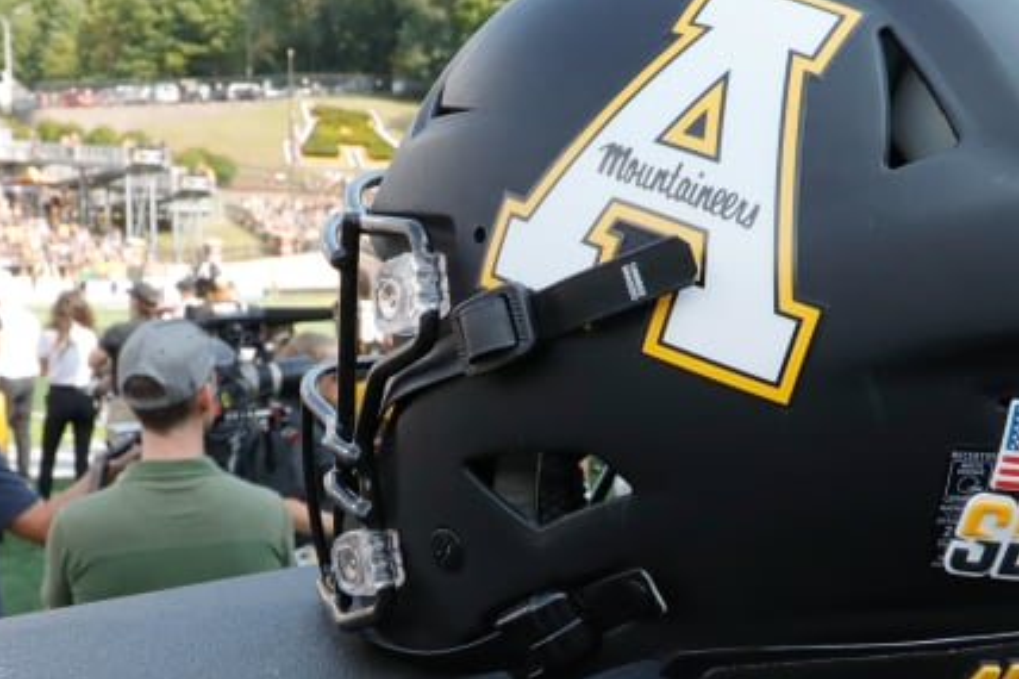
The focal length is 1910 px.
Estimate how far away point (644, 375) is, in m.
0.575
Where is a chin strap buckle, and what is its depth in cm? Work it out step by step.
Position in the image: (572, 630)
Edges: (508, 668), (651, 582)
Size in pixels = √((651 − 508)² + (668 − 582)²) = 167 px
True size ≈ 5.1 cm
Distance from the camera = focal length × true size ÷ size in pixels = 1910 × 5.1 ÷ 167 = 58.3 cm
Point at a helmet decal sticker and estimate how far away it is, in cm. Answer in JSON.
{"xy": [696, 184], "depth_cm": 57.6}
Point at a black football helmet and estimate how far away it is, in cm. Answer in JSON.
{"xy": [767, 325], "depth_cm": 56.0}
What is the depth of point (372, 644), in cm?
64.9
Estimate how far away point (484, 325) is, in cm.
58.8
